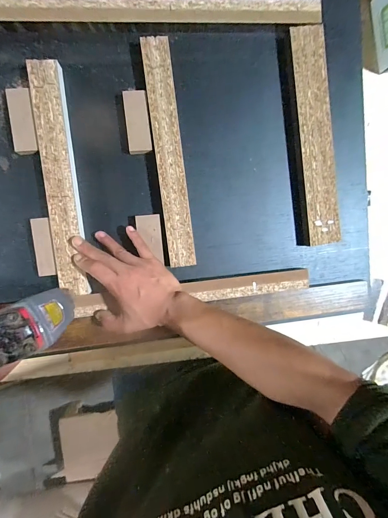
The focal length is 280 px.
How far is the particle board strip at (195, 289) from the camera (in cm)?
41.0
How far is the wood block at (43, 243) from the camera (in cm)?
38.7
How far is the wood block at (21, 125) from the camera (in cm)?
36.8
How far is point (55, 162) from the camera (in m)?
0.370
